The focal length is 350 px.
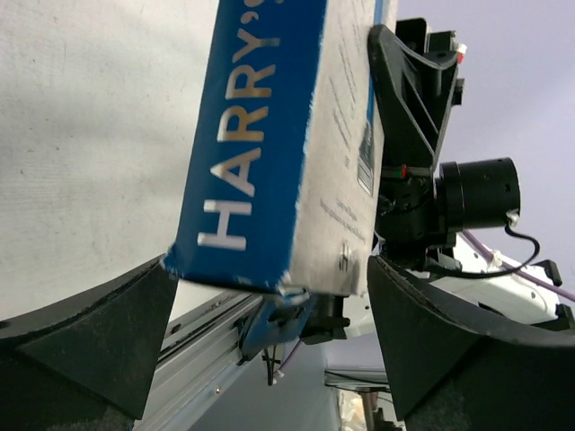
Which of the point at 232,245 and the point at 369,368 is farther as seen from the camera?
the point at 369,368

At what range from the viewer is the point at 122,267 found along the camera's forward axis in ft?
1.150

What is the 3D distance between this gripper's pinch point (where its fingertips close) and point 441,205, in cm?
19.2

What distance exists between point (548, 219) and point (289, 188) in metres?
0.841

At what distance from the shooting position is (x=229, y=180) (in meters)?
0.081

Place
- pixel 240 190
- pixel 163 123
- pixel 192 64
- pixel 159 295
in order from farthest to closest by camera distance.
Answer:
pixel 192 64 → pixel 163 123 → pixel 159 295 → pixel 240 190

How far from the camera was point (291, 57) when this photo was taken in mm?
85

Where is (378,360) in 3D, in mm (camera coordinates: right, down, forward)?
(225, 342, 852)

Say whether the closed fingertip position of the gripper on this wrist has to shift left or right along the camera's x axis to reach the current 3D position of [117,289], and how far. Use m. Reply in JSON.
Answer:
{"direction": "left", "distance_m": 0.043}

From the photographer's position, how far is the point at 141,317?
0.368 feet

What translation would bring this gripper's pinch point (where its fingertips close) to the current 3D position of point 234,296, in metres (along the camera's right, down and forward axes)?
(-0.072, 0.101, 0.390)

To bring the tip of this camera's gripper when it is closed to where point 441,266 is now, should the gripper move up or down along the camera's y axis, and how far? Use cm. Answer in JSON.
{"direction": "down", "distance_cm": 2.6}

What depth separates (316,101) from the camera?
8.3 centimetres

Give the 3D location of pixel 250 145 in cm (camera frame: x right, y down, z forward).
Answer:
(-0.8, -1.7, 8.2)

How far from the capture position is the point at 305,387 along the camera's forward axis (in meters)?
0.749

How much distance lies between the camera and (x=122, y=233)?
14.00 inches

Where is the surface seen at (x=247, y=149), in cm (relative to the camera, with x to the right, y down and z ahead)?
(-0.9, -1.6, 8.2)

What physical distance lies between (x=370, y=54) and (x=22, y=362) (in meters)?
0.154

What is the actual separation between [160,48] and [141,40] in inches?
1.25

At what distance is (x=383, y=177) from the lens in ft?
0.720

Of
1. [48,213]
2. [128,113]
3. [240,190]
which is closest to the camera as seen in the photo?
[240,190]

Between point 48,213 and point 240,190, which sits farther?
point 48,213

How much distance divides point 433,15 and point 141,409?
896 millimetres

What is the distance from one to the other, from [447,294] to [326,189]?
4.6 centimetres

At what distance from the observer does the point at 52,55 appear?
0.306 m

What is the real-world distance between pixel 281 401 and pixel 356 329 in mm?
236

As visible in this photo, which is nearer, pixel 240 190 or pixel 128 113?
pixel 240 190
